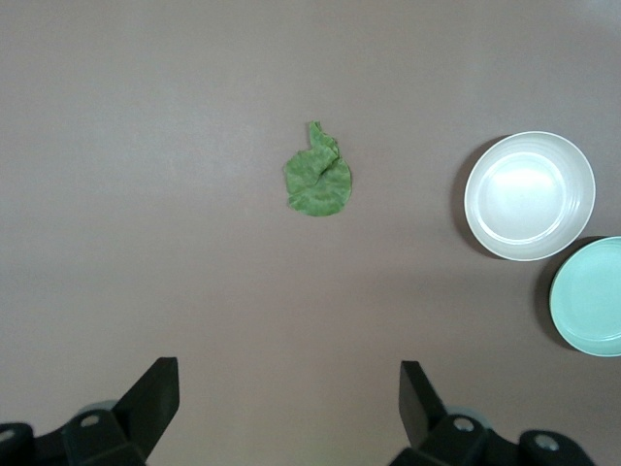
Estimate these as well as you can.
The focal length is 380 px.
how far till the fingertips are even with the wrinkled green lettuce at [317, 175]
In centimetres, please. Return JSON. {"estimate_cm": 43.1}
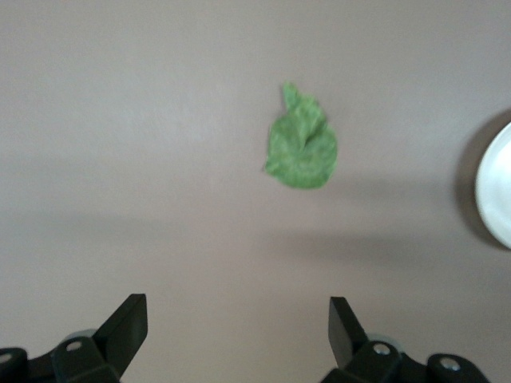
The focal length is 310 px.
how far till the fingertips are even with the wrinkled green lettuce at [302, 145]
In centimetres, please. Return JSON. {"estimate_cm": 24.7}
